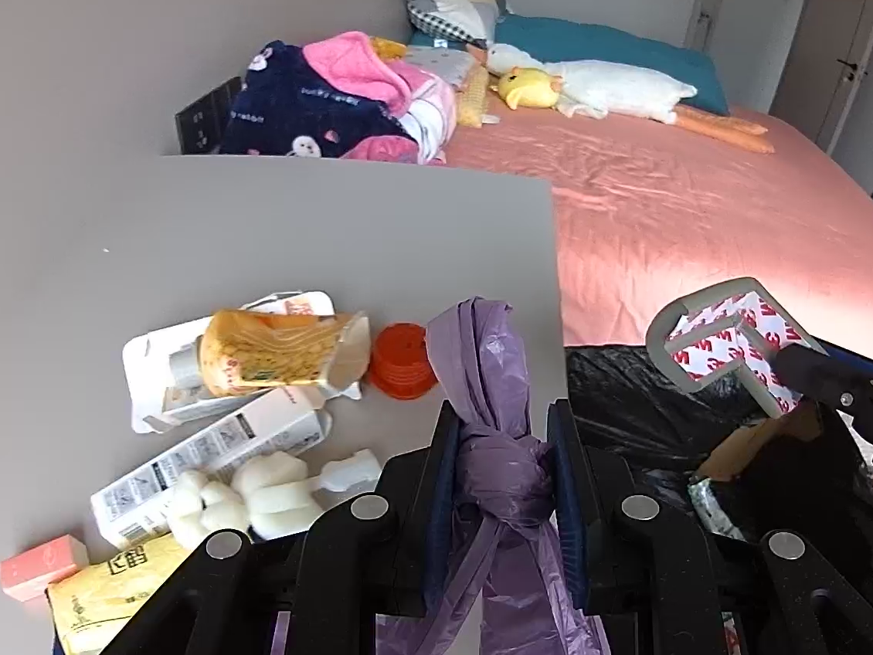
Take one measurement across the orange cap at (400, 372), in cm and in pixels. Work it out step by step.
True size ~ 4.5 cm
Edges: (389, 325), (407, 400)
Size in the image = sqrt((407 - 389)**2 + (400 - 325)**2) = 77 px
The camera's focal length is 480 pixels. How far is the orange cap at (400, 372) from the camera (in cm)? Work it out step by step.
Distance = focal length * true size / size in the image = 480 * 4.5 / 77 = 28.1 cm
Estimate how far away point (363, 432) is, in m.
0.26
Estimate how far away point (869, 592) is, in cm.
29.2
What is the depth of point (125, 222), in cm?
36.0
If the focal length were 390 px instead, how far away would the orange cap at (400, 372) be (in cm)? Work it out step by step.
Distance = focal length * true size / size in the image = 390 * 4.5 / 77 = 22.8 cm
